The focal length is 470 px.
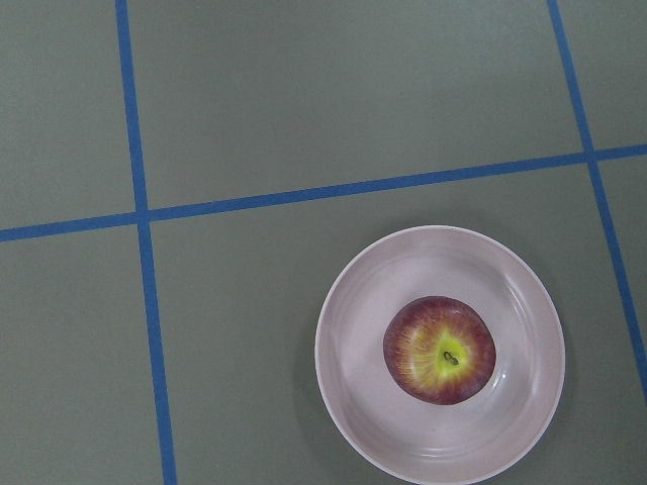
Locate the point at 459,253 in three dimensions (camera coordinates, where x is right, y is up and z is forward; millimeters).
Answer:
(114, -7, 395)

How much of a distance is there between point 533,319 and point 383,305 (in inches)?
4.90

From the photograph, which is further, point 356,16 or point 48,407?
point 356,16

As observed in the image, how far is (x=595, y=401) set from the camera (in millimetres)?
394

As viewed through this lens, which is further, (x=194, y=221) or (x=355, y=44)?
(x=355, y=44)

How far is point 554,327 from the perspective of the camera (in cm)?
38.1

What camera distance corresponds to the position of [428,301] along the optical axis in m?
0.340

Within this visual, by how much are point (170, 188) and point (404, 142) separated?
0.683 ft

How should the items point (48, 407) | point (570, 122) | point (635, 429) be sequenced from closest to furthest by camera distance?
point (48, 407), point (635, 429), point (570, 122)

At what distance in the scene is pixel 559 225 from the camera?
41.6 centimetres

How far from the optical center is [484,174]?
1.374ft

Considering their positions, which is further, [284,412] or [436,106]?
[436,106]

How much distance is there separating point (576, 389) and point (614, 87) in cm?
28.1

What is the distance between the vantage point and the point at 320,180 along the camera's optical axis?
408mm

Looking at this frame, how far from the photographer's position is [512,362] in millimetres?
390

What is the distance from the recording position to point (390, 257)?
389mm

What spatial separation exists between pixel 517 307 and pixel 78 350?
1.181 ft

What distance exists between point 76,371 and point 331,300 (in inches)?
8.28

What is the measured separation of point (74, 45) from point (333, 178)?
25.7 cm

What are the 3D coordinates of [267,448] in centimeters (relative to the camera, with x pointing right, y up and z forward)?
(-4.5, -16.2, 37.3)

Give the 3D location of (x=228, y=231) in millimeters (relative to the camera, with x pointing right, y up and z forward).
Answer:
(-80, 11, 397)

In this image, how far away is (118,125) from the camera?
1.326 ft

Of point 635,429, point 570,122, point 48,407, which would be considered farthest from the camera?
point 570,122
